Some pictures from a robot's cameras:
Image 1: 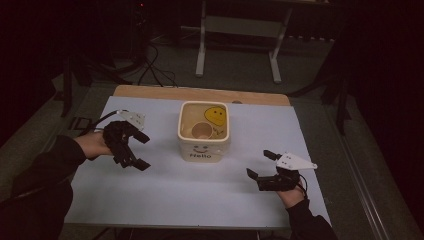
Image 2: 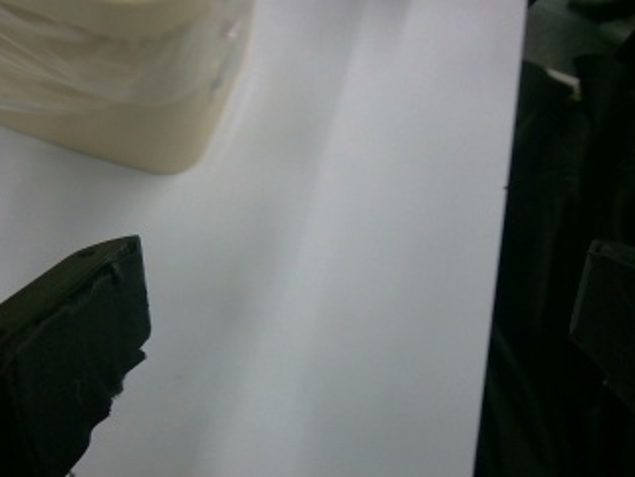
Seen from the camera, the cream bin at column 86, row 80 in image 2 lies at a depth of 164 millimeters.
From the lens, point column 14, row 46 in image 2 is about 152 millimeters away.
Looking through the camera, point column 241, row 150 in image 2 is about 276 millimeters away.
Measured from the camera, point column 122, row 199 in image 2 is 252 millimeters away.
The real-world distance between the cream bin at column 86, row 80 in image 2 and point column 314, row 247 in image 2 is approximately 150 millimeters.
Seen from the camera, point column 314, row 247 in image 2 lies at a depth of 266 millimeters.
